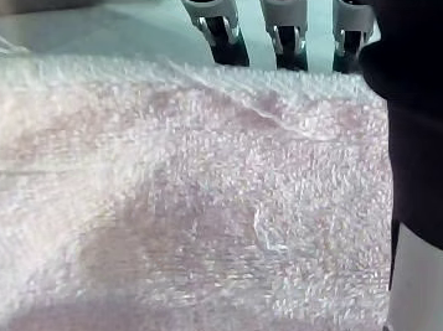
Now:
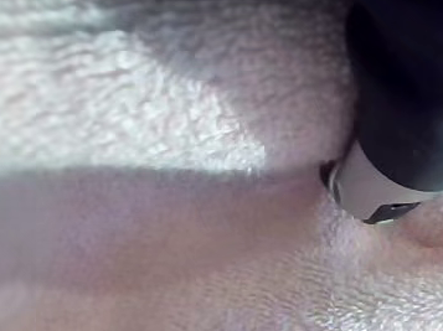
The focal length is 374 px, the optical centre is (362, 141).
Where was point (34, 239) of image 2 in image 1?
out of view
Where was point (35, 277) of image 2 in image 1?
out of view
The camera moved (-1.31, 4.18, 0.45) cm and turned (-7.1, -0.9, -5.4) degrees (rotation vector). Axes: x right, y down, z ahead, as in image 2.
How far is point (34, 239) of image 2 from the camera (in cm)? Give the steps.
Same point in image 1: out of view, so can't triangulate
Depth ≈ 12.9 cm
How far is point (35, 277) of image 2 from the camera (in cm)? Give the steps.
Same point in image 1: out of view, so can't triangulate
Depth ≈ 13.2 cm
